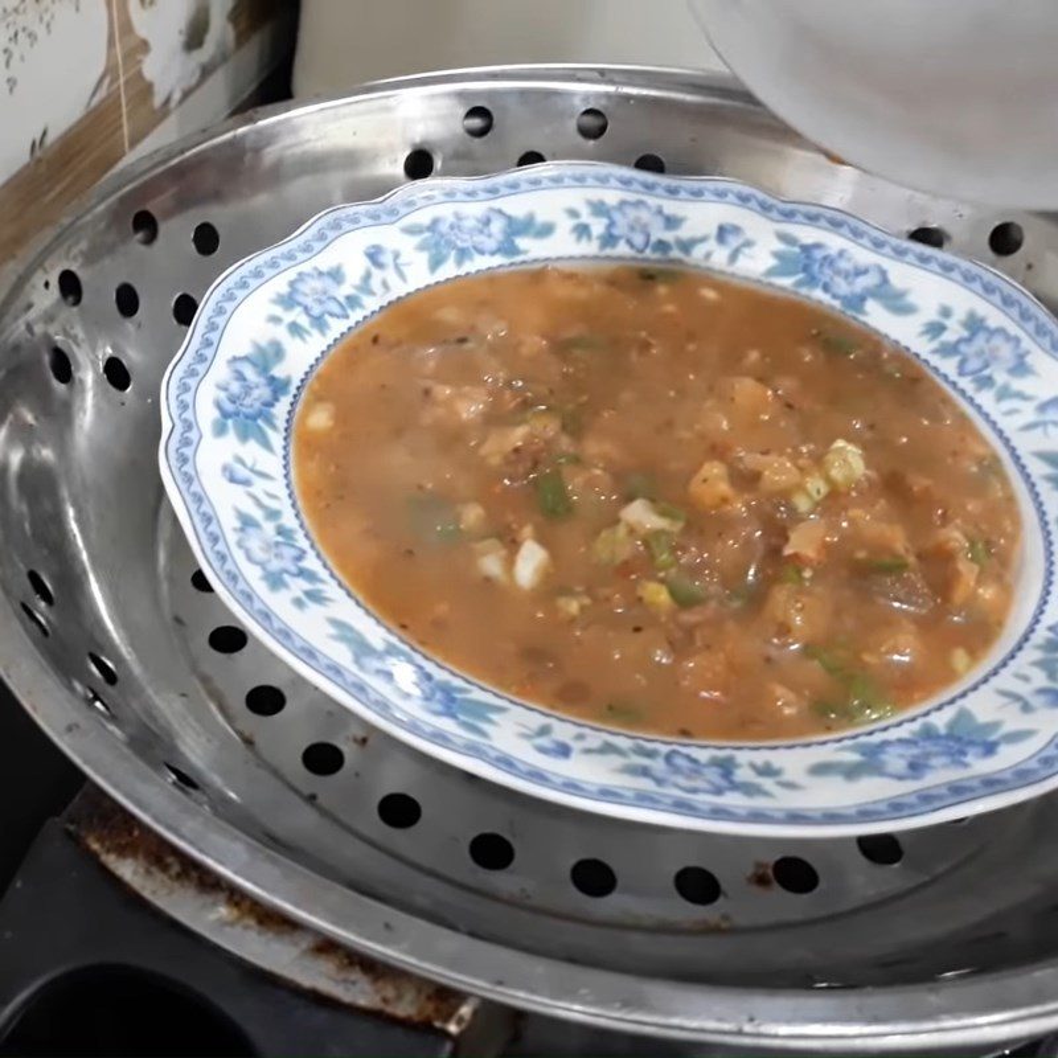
### Estimate the physical length of the brown shrimp paste mixture located at column 659, row 500 from the picture. Reply in plain English.
The longest measurement of the brown shrimp paste mixture located at column 659, row 500 is around 16.0 cm.

### Find the distance between the brown shrimp paste mixture located at column 659, row 500 and the camera. Reply in plain English.
In camera coordinates, the brown shrimp paste mixture located at column 659, row 500 has a depth of 43.8 cm.

